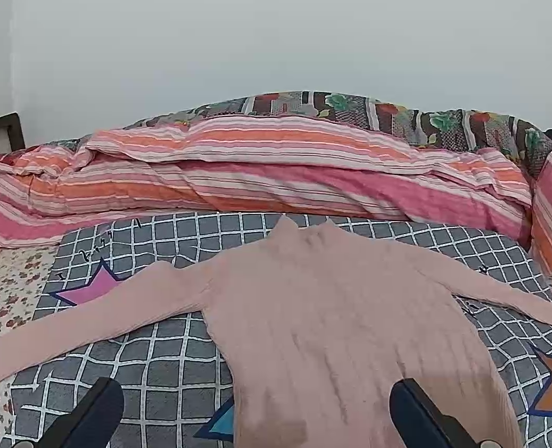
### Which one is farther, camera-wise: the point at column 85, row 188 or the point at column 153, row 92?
The point at column 153, row 92.

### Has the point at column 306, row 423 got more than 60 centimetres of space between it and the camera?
No.

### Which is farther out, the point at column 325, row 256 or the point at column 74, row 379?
The point at column 325, row 256.

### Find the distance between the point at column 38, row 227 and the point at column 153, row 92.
About 50.8 centimetres.

